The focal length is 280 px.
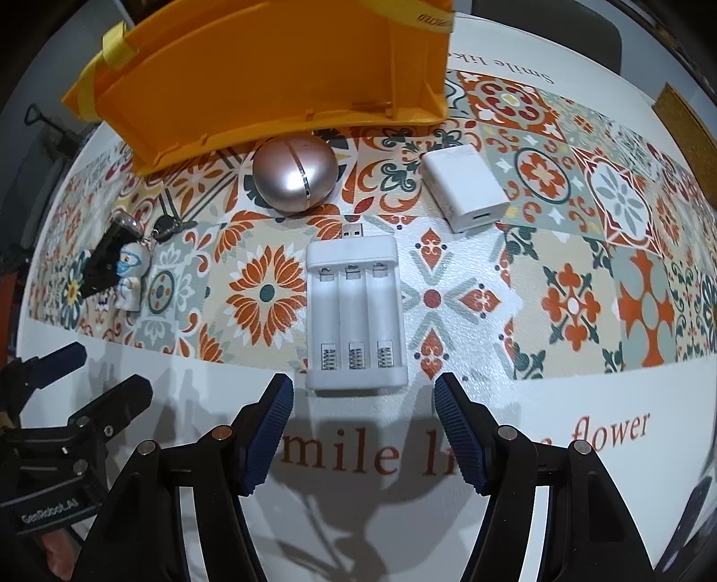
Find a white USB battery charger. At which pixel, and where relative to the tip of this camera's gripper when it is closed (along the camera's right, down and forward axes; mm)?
(356, 311), offset (-4, -35, 8)

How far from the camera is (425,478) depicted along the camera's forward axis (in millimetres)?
122

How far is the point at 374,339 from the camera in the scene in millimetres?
132

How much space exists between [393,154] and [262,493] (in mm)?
229

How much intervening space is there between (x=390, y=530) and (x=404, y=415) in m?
0.07

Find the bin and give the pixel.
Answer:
(278,76)

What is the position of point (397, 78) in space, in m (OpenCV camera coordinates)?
(0.022, -0.145, 0.128)

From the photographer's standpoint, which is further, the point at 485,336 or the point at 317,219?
the point at 317,219

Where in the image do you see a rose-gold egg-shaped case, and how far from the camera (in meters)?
(294, 175), 0.137 meters

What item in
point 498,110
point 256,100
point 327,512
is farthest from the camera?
point 498,110

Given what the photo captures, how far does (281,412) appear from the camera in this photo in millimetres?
99

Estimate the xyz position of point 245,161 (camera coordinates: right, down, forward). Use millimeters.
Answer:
(-92, -115, 180)

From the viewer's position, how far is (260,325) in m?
0.15

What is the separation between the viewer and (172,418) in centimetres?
14.0

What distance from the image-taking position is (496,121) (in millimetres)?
171

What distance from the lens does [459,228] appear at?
14.4cm

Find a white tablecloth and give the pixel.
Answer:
(644, 477)

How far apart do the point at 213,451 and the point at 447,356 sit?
113mm

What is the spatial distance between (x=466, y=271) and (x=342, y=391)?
9.2 cm

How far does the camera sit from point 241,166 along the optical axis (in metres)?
0.18

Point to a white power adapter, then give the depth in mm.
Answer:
(466, 186), 131 mm
